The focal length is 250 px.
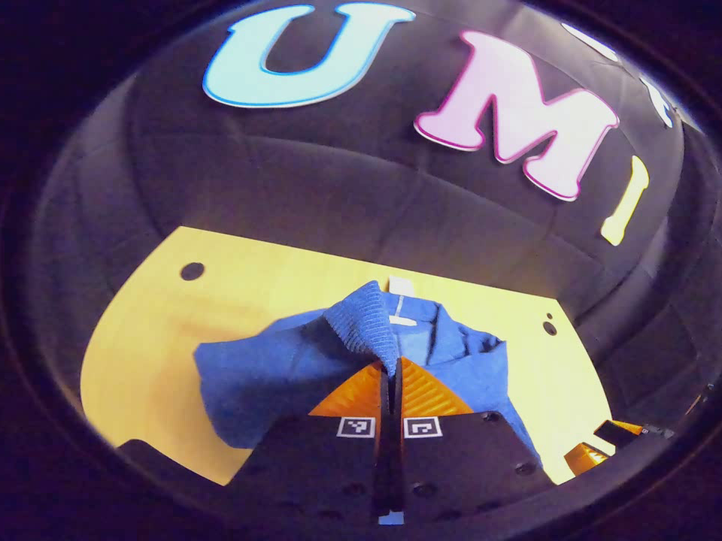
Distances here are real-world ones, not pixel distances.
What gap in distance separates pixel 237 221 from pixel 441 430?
454 millimetres

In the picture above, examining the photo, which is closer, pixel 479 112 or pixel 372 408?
pixel 372 408

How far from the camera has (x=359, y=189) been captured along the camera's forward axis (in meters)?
0.36

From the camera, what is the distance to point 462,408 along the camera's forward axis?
0.257 feet

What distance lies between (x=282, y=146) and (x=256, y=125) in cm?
6.0

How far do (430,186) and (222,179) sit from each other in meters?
0.34

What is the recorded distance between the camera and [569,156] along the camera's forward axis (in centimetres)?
24.4

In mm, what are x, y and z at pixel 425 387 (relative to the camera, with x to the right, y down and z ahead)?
(30, 66, 103)

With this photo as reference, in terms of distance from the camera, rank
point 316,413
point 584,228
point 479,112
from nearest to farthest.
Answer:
1. point 316,413
2. point 479,112
3. point 584,228

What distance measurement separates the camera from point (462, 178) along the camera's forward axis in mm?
332

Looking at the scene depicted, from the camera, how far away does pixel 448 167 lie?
32.1 cm

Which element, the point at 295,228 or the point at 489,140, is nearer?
the point at 489,140

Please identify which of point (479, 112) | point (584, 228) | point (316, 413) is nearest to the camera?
point (316, 413)

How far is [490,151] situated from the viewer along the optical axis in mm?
282

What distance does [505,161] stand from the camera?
0.29 m

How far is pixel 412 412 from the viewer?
0.08m

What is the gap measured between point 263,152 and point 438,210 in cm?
30.6

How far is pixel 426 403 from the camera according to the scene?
87 millimetres

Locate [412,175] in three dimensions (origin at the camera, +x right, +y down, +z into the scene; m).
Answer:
(0.076, -0.167, 0.338)

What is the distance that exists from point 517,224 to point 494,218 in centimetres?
5.7

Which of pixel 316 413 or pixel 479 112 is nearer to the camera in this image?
pixel 316 413

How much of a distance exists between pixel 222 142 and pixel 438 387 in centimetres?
42.6

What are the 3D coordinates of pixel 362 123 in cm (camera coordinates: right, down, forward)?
(-0.5, -23.1, 27.6)
